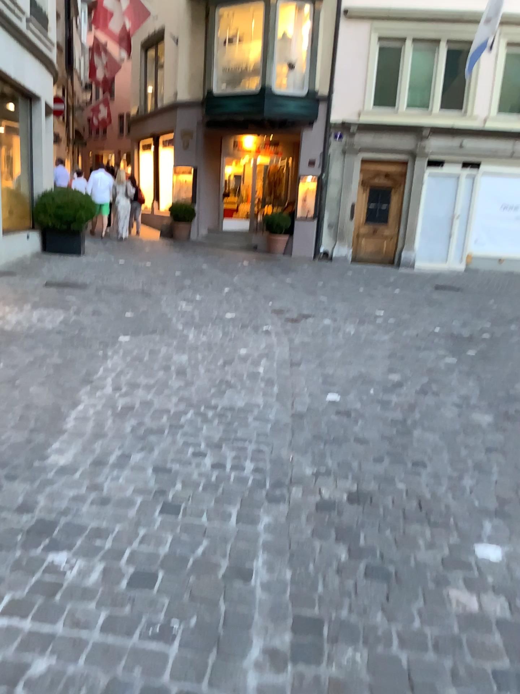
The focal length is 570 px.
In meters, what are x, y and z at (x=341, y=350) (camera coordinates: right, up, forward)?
(0.69, -0.09, 4.79)

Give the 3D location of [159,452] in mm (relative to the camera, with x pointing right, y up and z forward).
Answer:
(-478, -546, 2768)

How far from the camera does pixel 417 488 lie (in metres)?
2.60

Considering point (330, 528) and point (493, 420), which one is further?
point (493, 420)

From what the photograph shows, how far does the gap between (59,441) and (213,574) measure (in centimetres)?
122

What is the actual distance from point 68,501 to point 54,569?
436 mm

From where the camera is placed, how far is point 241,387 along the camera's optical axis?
379 centimetres

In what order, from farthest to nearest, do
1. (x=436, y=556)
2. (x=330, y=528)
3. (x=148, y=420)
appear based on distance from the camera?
(x=148, y=420)
(x=330, y=528)
(x=436, y=556)

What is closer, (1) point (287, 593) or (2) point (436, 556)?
(1) point (287, 593)

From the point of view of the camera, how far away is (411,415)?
349 centimetres

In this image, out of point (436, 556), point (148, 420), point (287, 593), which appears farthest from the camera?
point (148, 420)

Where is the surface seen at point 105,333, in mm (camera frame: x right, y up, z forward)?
(-1273, 49, 4766)

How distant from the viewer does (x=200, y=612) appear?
68.4 inches

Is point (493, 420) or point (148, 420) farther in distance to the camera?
point (493, 420)

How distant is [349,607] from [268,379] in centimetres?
226

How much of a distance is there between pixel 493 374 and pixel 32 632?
368 centimetres

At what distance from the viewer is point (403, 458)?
2.89m

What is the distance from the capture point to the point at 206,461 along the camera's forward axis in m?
2.72

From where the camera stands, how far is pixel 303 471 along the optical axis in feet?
8.85

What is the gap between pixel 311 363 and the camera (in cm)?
440

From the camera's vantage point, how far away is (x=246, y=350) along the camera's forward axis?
15.2 feet

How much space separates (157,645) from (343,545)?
81cm

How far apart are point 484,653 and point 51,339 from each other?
12.2 ft
